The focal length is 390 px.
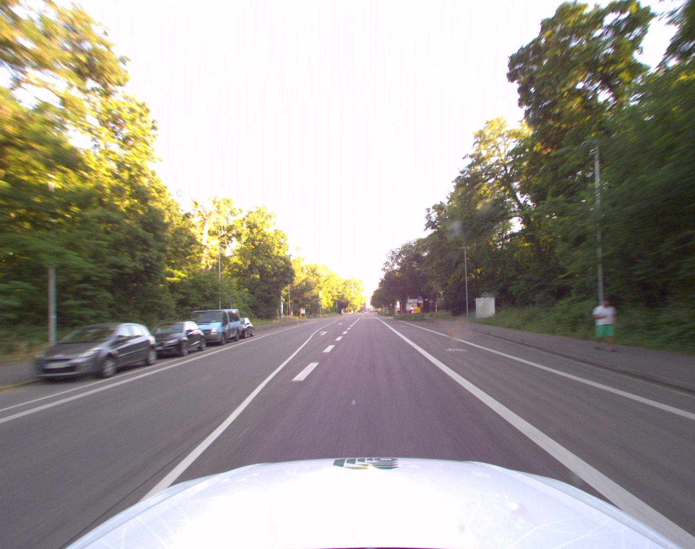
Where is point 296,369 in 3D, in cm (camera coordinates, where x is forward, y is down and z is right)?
(1012, 246, -131)

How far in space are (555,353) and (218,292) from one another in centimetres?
3164

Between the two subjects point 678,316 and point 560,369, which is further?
point 678,316

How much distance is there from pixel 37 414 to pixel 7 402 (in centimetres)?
213

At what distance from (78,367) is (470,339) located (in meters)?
16.2

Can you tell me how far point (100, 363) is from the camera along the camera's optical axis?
34.0 ft

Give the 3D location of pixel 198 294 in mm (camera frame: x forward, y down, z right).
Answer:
(35931, 1949, -13360)

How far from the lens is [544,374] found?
8.72 m

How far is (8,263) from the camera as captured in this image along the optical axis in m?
20.9

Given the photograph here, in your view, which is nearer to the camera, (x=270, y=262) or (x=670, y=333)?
(x=670, y=333)

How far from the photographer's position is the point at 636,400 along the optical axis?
6263mm

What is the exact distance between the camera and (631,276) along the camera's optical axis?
16.0m

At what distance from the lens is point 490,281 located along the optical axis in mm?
48435

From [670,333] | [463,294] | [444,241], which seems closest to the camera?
[670,333]

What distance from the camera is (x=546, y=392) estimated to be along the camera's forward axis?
6910 mm

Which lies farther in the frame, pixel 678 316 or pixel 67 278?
pixel 67 278

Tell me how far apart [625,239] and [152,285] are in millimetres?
27697

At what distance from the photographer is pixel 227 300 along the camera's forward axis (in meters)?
38.9

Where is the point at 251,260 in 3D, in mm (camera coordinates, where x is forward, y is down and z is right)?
(67076, -2004, -15913)

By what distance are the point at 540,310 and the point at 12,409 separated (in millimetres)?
29893

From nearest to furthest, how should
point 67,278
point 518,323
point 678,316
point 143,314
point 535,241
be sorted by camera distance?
point 678,316 < point 67,278 < point 518,323 < point 143,314 < point 535,241

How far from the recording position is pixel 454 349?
1451cm

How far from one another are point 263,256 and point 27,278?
148 feet
